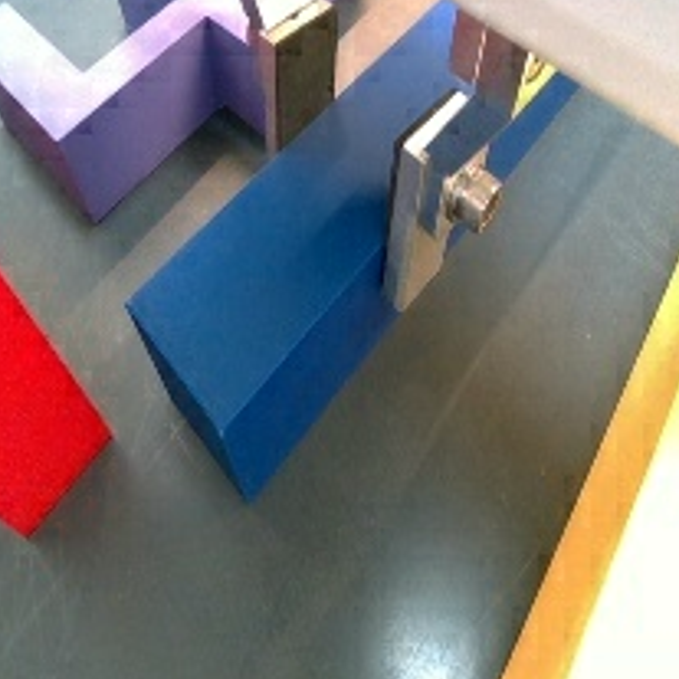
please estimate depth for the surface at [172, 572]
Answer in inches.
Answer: 5.2 in
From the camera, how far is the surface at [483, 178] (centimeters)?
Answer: 12.0 cm
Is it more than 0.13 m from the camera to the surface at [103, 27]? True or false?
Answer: true
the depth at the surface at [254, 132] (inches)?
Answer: 7.8 in
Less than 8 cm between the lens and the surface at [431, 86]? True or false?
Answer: false
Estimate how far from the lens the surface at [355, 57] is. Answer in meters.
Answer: 0.215 m
